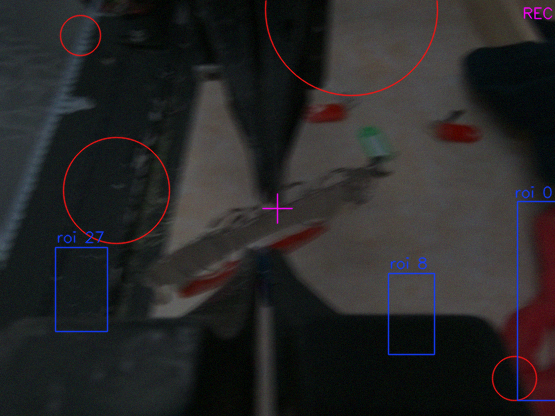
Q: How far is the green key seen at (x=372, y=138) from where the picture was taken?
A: Approximately 385 millimetres.
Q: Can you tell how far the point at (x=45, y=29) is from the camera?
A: Approximately 436 millimetres.
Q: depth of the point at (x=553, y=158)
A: Approximately 319 millimetres.
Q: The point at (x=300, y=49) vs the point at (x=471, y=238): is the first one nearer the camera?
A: Yes.
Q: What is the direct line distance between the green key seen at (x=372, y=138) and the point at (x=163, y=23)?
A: Approximately 305 millimetres.
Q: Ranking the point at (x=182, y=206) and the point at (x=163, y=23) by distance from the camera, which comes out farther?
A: The point at (x=163, y=23).
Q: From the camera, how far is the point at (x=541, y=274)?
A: Approximately 321 millimetres.
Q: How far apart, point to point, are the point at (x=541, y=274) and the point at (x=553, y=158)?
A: Approximately 110 millimetres.
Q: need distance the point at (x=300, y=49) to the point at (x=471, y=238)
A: Approximately 282 millimetres.
